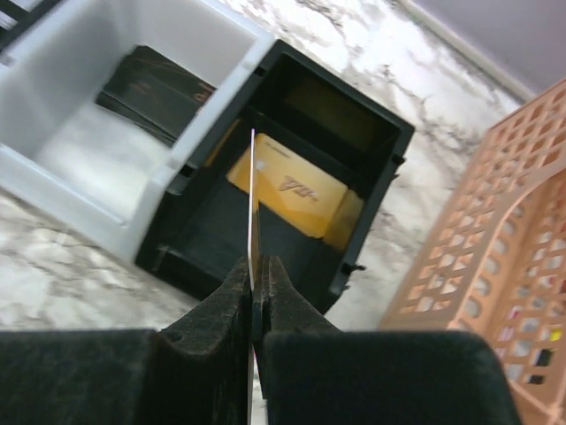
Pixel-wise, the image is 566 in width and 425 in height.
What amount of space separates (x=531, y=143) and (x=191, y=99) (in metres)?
0.276

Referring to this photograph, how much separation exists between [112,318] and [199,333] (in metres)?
0.217

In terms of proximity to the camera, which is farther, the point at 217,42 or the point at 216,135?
the point at 217,42

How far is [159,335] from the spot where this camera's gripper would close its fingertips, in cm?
11.4

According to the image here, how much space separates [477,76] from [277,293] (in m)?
0.432

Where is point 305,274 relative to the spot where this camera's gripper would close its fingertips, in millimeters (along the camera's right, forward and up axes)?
(26, 147, -29)

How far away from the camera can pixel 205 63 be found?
307 millimetres

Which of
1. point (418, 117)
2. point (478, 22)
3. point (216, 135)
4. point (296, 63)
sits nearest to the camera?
point (216, 135)

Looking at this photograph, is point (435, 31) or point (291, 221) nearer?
point (291, 221)

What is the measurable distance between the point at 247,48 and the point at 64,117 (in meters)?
0.147

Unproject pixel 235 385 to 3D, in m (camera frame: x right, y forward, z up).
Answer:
(-0.009, 0.071, -0.032)

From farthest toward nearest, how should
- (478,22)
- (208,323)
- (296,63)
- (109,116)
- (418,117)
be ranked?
(478,22) → (418,117) → (109,116) → (296,63) → (208,323)

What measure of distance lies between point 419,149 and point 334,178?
10.4 centimetres

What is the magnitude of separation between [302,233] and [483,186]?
16.3 cm

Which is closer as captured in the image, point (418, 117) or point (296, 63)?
point (296, 63)

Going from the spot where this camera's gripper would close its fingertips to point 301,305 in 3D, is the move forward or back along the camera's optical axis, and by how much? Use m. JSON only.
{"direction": "back", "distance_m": 0.055}

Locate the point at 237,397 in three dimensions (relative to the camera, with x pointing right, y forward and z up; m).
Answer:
(-0.009, 0.073, -0.036)

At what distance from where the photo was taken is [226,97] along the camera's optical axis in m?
0.248

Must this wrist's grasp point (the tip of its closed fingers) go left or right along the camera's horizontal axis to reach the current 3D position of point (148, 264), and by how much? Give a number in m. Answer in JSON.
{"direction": "left", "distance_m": 0.078}

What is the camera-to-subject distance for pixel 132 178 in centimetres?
29.1

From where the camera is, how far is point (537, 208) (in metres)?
0.380

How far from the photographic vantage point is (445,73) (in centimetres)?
42.0

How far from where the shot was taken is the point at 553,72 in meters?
0.425

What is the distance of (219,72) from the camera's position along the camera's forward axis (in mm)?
308

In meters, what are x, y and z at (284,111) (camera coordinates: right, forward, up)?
(0.001, 0.320, 0.084)

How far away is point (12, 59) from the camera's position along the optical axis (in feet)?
0.713

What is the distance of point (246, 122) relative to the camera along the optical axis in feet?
0.951
